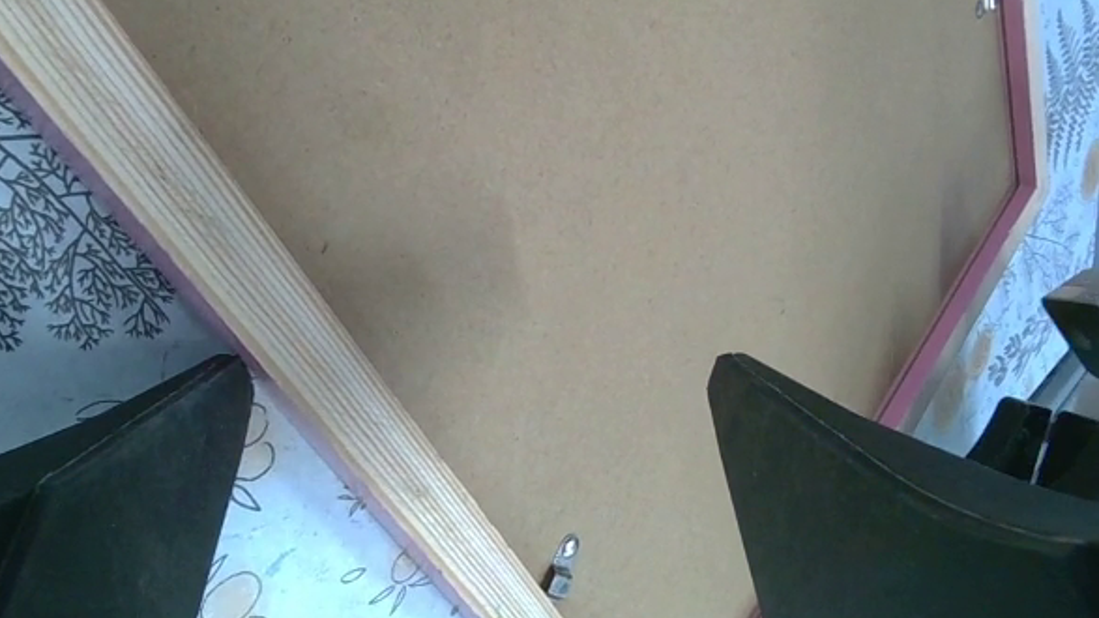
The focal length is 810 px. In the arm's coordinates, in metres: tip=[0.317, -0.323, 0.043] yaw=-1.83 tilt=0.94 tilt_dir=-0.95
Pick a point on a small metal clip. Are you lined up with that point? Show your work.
Small metal clip: pixel (556, 579)
Going straight down, the gripper lands at: (405, 334)
Error right in the picture ≈ 0.046 m
Error up in the picture ≈ -0.077 m
Picture right, in the arm's axes = (cos(yaw), sin(yaw)) = (cos(-1.83), sin(-1.83)) = (-0.256, -0.967)
Picture up, in the arm's axes = (-sin(yaw), cos(yaw)) = (0.967, -0.256)
Move = error right × picture right + error up × picture up = 0.046 × (-0.256, -0.967) + (-0.077) × (0.967, -0.256) = (-0.086, -0.025) m
New position = tip + move = (0.317, -0.323) + (-0.086, -0.025) = (0.231, -0.348) m
Length of the move = √((-0.086)² + (-0.025)²) = 0.090 m
Lined up (within 0.02 m)? 0.090 ≥ 0.02, so no
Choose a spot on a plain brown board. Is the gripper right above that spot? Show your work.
Plain brown board: pixel (573, 55)
Going straight down, the gripper lands at: (405, 334)
Error right in the picture ≈ 0.046 m
Error up in the picture ≈ 0.058 m
Picture right, in the arm's axes = (cos(yaw), sin(yaw)) = (cos(-1.83), sin(-1.83)) = (-0.256, -0.967)
Picture up, in the arm's axes = (-sin(yaw), cos(yaw)) = (0.967, -0.256)
Move = error right × picture right + error up × picture up = 0.046 × (-0.256, -0.967) + 0.058 × (0.967, -0.256) = (0.044, -0.059) m
New position = tip + move = (0.317, -0.323) + (0.044, -0.059) = (0.361, -0.382) m
Length of the move = √(0.044² + (-0.059)²) = 0.074 m
Lined up (within 0.02 m)? 0.074 ≥ 0.02, so no
